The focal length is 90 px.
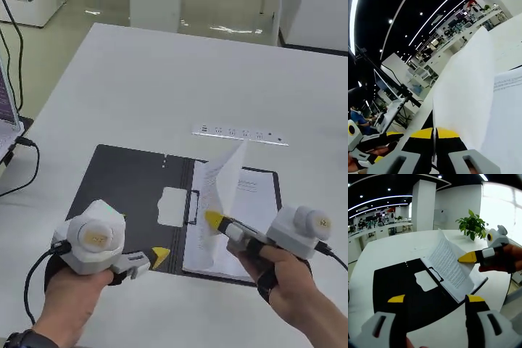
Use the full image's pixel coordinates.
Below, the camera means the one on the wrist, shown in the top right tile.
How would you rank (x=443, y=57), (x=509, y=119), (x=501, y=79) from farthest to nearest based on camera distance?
(x=443, y=57), (x=501, y=79), (x=509, y=119)

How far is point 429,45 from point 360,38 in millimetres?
4084

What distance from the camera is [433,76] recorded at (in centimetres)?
348.2

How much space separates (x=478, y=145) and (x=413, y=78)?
4.16m

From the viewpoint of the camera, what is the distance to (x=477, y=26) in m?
1.69

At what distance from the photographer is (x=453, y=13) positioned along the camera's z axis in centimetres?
474.5

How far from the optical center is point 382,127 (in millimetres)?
484

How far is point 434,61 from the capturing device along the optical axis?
2.75m

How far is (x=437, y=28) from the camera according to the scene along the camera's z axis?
529.9 centimetres

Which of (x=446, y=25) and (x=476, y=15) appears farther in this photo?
(x=446, y=25)

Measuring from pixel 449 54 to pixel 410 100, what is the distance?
7.823 ft

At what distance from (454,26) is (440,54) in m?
3.50

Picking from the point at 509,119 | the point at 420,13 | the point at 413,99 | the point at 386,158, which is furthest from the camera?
the point at 420,13

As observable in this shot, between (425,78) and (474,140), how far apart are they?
3323 millimetres

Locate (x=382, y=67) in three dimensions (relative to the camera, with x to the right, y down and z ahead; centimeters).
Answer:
(-265.0, -98.7, 421.5)

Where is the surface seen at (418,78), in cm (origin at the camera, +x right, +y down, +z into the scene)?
(-65.6, -34.7, 361.1)

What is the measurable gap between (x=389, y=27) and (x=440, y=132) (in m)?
3.51

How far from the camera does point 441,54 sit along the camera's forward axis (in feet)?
8.28

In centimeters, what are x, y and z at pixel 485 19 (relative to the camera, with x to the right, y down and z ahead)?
(124.3, -163.9, 159.0)

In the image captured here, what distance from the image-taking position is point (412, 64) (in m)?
5.41

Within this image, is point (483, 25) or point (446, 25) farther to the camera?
point (446, 25)

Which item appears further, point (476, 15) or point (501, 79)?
point (476, 15)

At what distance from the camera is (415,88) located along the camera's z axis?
13.311ft
